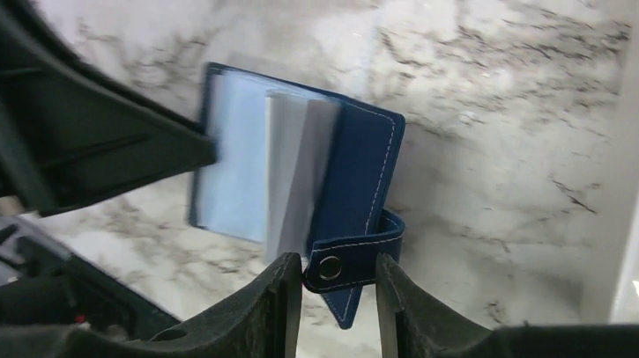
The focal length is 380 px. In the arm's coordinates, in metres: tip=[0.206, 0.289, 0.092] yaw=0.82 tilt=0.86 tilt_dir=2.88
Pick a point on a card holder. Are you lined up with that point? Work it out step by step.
Card holder: pixel (347, 228)
Spot straight below the gripper: (338, 261)
Offset right in the image ≈ -0.024 m (measured in the arm's xy plane; from this camera angle, the point appears right of the landing spot)
Offset up in the image ≈ 0.004 m
Image right, in the arm's axes = (cos(yaw), sin(yaw)) = (cos(0.82), sin(0.82)) = (0.682, 0.731)
Image up, in the arm's axes = (-sin(yaw), cos(yaw)) = (-0.731, 0.682)
Move = offset right × image right + offset up × image up = -0.024 × (0.682, 0.731) + 0.004 × (-0.731, 0.682) = (-0.019, -0.015) m
New position = tip + move = (0.206, 0.289) + (-0.019, -0.015) = (0.187, 0.274) m
Distance to move = √((-0.019)² + (-0.015)²) = 0.024 m
Lined up (within 0.02 m)? 0.024 ≥ 0.02, so no
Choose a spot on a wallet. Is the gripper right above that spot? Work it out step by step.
Wallet: pixel (275, 120)
Spot straight below the gripper: (338, 261)
Offset right in the image ≈ -0.051 m
Offset up in the image ≈ 0.059 m
Image right, in the arm's axes = (cos(yaw), sin(yaw)) = (cos(0.82), sin(0.82)) = (0.682, 0.731)
Image up, in the arm's axes = (-sin(yaw), cos(yaw)) = (-0.731, 0.682)
Move = offset right × image right + offset up × image up = -0.051 × (0.682, 0.731) + 0.059 × (-0.731, 0.682) = (-0.078, 0.003) m
New position = tip + move = (0.206, 0.289) + (-0.078, 0.003) = (0.128, 0.292) m
Distance to move = √((-0.078)² + 0.003²) = 0.078 m
Lined up (within 0.02 m)? 0.078 ≥ 0.02, so no
